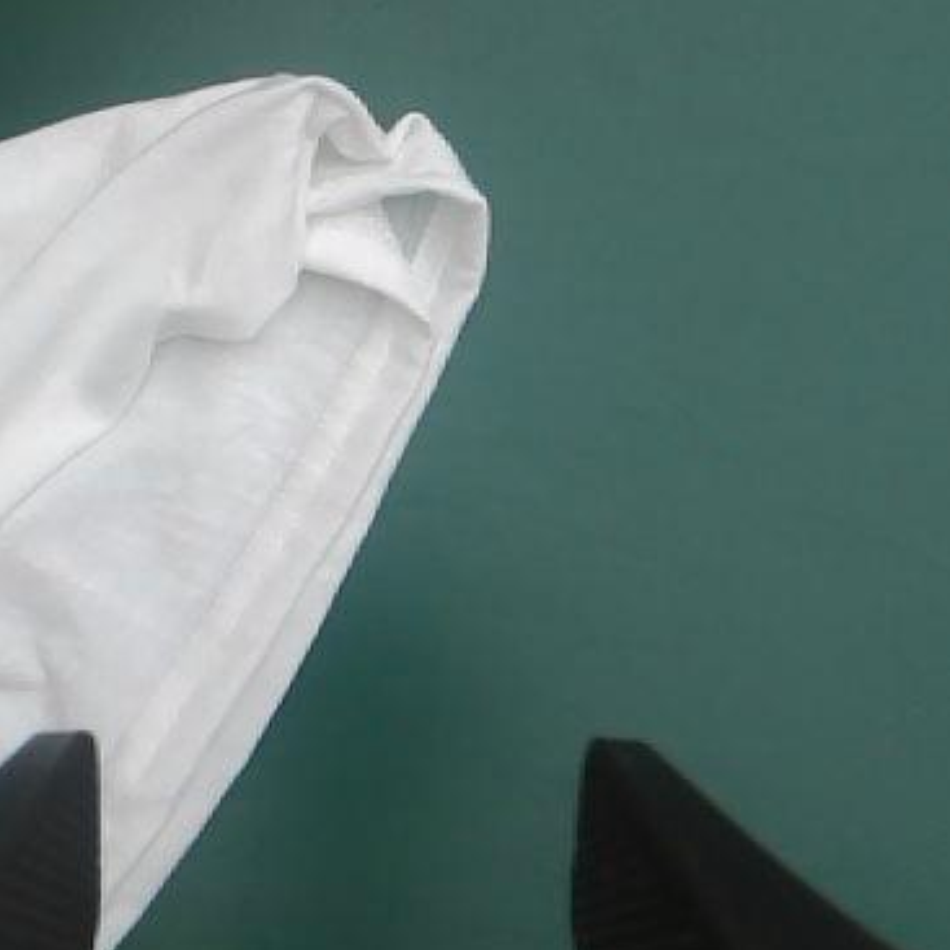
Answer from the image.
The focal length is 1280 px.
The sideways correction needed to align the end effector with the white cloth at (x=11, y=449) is 0.08 metres left.
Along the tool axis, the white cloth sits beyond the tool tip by 0.19 metres.
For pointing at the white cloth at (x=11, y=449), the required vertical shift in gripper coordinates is down.
